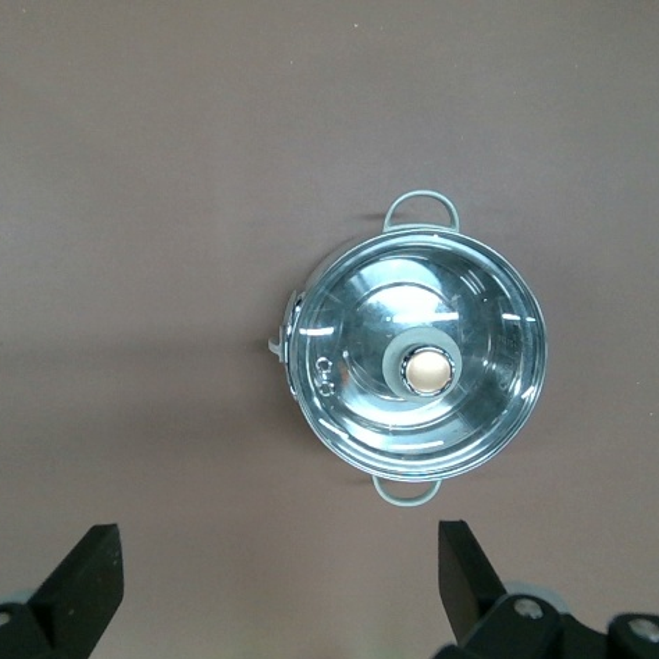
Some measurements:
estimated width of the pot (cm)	23.9
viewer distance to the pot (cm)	46.6
